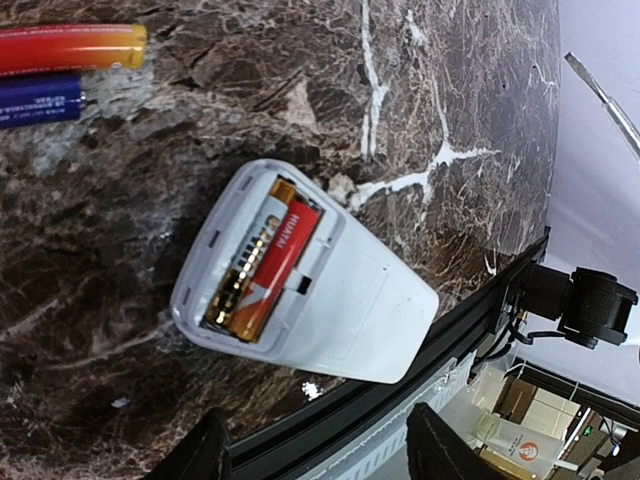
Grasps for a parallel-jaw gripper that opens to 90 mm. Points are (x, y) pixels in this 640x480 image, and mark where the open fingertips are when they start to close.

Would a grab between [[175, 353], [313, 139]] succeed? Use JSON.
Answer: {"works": false, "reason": "off_balance"}

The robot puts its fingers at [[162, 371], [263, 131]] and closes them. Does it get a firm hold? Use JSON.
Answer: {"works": false, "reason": "off_balance"}

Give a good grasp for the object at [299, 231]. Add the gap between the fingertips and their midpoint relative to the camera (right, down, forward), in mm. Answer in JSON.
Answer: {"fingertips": [[289, 383], [376, 214]], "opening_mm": 75, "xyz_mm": [9, 22, 130]}

